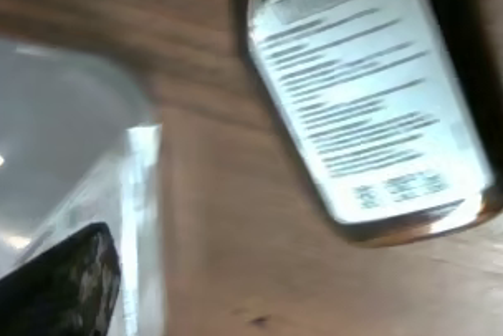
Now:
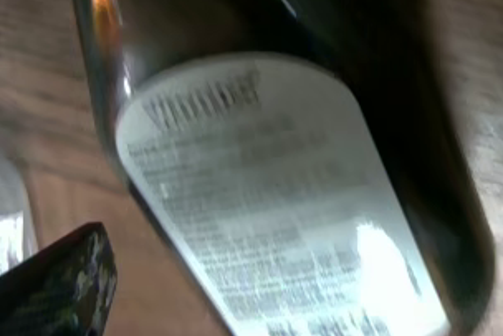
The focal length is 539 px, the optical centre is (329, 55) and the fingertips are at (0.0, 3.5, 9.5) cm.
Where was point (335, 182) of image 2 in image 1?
[405, 56]
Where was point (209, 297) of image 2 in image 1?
[305, 162]
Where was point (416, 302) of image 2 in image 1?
[463, 158]
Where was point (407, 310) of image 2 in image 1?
[457, 165]
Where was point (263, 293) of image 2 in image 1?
[349, 154]
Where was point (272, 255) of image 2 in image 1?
[357, 120]
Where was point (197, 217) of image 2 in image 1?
[304, 89]
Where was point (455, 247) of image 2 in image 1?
[491, 119]
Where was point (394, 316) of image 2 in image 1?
[447, 169]
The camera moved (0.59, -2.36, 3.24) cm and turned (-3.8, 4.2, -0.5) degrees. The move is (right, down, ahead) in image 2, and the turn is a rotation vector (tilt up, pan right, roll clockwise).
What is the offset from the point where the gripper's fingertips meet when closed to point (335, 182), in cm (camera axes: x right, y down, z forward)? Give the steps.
In image 1: (405, 56)
Lens distortion: small
With the camera's turn undone = (405, 56) rotated by (3.8, -4.2, 0.5) degrees = (365, 21)
Disparity in y = 21 - 182 = -161 px
Pixels from centre = 21 - 55 = -34 px
Depth = (focal length * move down - pixels from centre * move ahead) / disparity = (539 * (-2.36) - (-34) * 3.24) / (-161) = (-1272.04 - (-110.16)) / (-161) = -1161.88 / (-161) = 7.2 cm
Right of the camera = (x - centre x) * depth / focal length = (335 - 329) * 7.2 / 539 = 0.1 cm
Down from the camera = (y - centre y) * depth / focal length = (182 - 55) * 7.2 / 539 = 1.7 cm
From the fingertips = (right, down, depth) - fingertips = (0.1, 1.7, 7.2) - (0.0, 3.5, 9.5) = (0.1, -1.8, -2.3) cm
Would closing now pinch that exact spot? no
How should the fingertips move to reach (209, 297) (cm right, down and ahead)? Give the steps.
In image 1: (305, 162)
Lens distortion: small
With the camera's turn undone = (305, 162) rotated by (3.8, -4.2, 0.5) degrees = (265, 125)
Disparity in y = 125 - 297 = -172 px
Pixels from centre = 125 - 55 = 70 px
Depth = (focal length * move down - pixels from centre * move ahead) / disparity = (539 * (-2.36) - 70 * 3.24) / (-172) = (-1272.04 - 226.8) / (-172) = -1498.84 / (-172) = 8.7 cm
Right of the camera = (x - centre x) * depth / focal length = (209 - 329) * 8.7 / 539 = -1.9 cm
Down from the camera = (y - centre y) * depth / focal length = (297 - 55) * 8.7 / 539 = 3.9 cm
From the fingertips = (right, down, depth) - fingertips = (-1.9, 3.9, 8.7) - (0.0, 3.5, 9.5) = (-1.9, 0.4, -0.8) cm
Would closing now pinch that exact spot? yes
